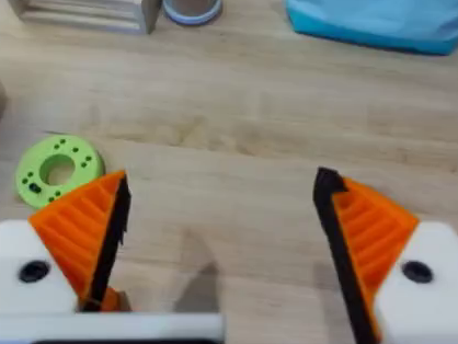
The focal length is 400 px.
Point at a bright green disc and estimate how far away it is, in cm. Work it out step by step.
Pixel: (61, 149)
Opposite edges: (16, 188), (91, 147)
Size in pixels = sqrt((91 - 16)^2 + (188 - 147)^2) = 85 px
Physical size: about 8.7 cm
Depth = focal length * physical size / size in pixels = 400 * 8.7 / 85 = 40.9 cm
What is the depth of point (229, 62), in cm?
51.5
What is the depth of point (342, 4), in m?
0.495
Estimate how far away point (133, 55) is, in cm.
52.2
